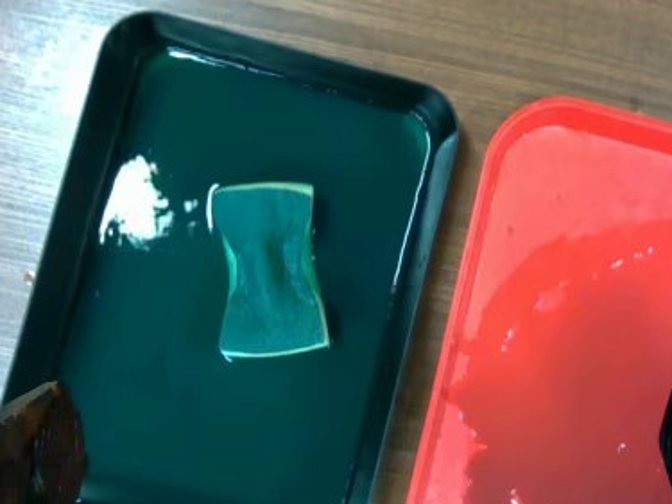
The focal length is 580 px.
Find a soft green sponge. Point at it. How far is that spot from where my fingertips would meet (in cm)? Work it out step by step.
Where the fingertips would meet: at (367, 414), depth ≈ 9.5 cm
Soft green sponge: at (262, 212), depth ≈ 29.7 cm
Ahead = object depth − fingertip depth = 29.7 − 9.5 = 20.2 cm
Right of the fingertips ≈ -5.6 cm
Down from the fingertips ≈ -3.1 cm
Total distance = √(ahead² + right² + down²) = √(20.2² + (-5.6)² + (-3.1)²) = 21.2 cm
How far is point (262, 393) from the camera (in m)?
0.323
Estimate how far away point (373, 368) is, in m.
0.328
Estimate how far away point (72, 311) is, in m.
0.314
